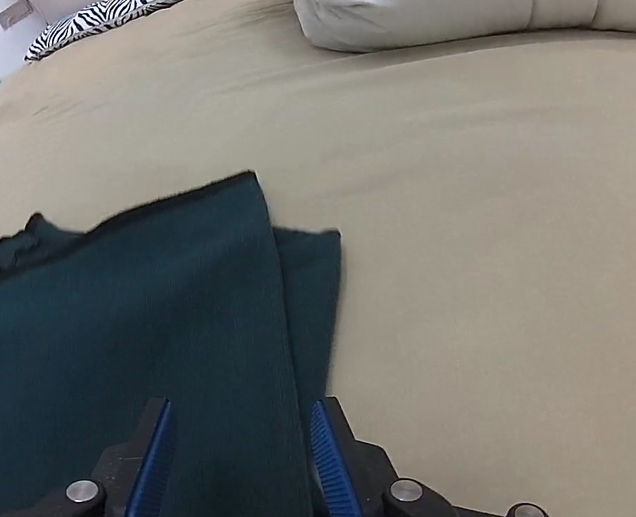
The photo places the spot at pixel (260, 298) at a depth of 25.3cm.
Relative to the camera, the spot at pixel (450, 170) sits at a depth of 32.1cm.
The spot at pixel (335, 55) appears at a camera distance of 51.0cm.
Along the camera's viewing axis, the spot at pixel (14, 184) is 48.6cm out.
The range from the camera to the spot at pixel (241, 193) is 32.5cm.
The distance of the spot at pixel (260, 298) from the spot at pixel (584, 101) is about 39.6cm.
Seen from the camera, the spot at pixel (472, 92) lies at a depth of 39.7cm.
